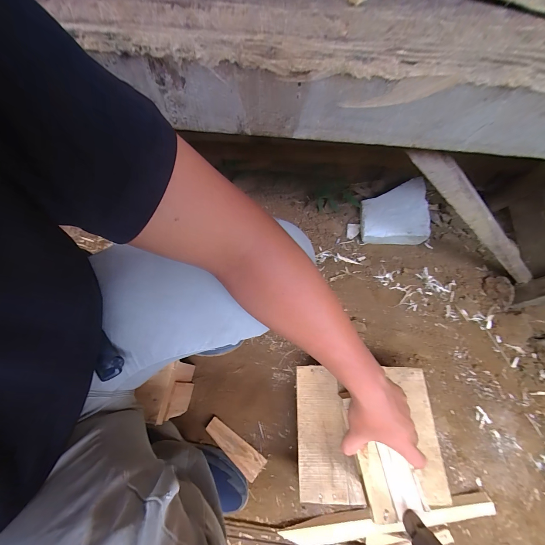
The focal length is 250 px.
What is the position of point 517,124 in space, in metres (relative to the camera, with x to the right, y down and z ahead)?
(0.241, -0.146, 0.248)

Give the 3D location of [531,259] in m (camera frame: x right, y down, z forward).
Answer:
(0.755, -0.039, 0.737)

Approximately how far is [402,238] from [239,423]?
69.8 cm

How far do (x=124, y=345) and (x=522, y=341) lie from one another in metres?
0.971

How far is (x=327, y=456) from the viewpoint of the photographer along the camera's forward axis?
48.3cm

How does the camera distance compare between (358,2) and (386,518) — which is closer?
(358,2)

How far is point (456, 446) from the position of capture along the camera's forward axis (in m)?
0.547

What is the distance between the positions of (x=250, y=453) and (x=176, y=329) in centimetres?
40.9

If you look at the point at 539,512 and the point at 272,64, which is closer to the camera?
the point at 272,64

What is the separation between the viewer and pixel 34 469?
0.775 feet

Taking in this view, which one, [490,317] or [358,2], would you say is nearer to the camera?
[358,2]

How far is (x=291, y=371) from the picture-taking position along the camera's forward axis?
2.108 ft

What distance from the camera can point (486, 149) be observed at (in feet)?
0.918

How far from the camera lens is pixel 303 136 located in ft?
0.930

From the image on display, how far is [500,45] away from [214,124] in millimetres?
269

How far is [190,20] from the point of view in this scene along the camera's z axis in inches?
8.84

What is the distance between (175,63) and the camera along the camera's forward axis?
8.75 inches

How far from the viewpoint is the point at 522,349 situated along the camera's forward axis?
2.278 ft

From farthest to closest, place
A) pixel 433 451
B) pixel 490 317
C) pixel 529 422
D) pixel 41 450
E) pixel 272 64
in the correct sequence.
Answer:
pixel 490 317, pixel 529 422, pixel 433 451, pixel 41 450, pixel 272 64

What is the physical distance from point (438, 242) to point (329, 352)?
779mm

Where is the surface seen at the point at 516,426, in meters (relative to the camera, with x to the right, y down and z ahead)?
(0.556, 0.352, 0.577)

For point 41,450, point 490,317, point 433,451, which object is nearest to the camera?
point 41,450

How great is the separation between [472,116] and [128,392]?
57.1cm
